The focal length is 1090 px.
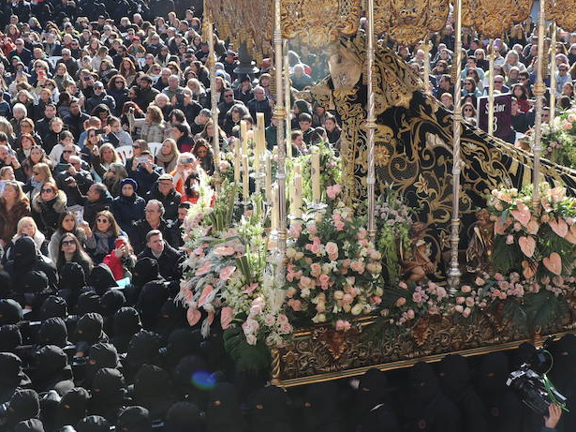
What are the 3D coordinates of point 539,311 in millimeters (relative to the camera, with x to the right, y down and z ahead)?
(1624, 612, 7071)

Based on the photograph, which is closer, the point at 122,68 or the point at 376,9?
the point at 376,9

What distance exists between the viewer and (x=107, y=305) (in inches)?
301

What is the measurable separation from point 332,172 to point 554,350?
85.0 inches

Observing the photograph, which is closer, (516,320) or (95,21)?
(516,320)

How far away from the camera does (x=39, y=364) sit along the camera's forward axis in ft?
21.5

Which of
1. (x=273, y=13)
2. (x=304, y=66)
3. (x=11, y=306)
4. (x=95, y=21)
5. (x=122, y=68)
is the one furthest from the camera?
(x=95, y=21)

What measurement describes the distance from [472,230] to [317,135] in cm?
446

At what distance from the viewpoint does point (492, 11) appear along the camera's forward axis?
22.5ft

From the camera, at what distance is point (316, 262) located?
6677 millimetres

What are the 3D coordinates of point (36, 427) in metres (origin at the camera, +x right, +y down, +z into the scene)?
(-1.36, 1.14, 5.99)

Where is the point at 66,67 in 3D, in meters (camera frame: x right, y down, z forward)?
(-3.12, -2.09, 15.17)

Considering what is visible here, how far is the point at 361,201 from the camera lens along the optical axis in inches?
296

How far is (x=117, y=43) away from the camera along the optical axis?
16500 millimetres

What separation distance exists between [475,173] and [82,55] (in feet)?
31.8

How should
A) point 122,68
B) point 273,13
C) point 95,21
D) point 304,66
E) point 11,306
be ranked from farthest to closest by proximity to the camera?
point 95,21, point 122,68, point 304,66, point 11,306, point 273,13

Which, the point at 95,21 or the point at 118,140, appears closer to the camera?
the point at 118,140

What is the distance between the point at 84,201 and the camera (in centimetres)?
1030

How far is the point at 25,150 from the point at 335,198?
203 inches

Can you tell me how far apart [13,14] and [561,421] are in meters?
16.2

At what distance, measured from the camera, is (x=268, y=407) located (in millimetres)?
6110

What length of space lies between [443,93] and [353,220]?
5.59 metres

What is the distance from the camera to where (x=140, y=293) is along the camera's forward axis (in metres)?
7.80
